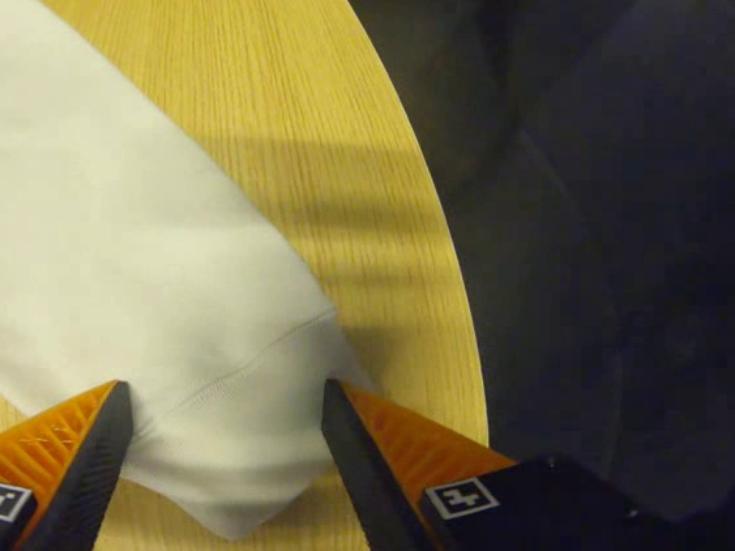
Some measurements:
### Is the point at [558, 379] farther from the camera than the point at [98, 328], or is it the other way around? Answer in JSON.
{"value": "point at [558, 379]"}

### What's the range from the camera to the point at [393, 33]? (in inches) Answer in JSON.
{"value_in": 22.3}

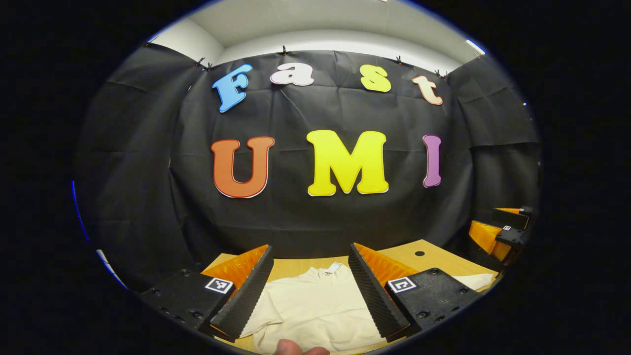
### Is the point at [409, 104] farther from the camera than the point at [236, 281], or is it the other way around? Answer in JSON.
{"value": "point at [409, 104]"}

### What's the range from the camera to the point at [181, 153]? (in inches) Answer in JSON.
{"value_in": 21.3}

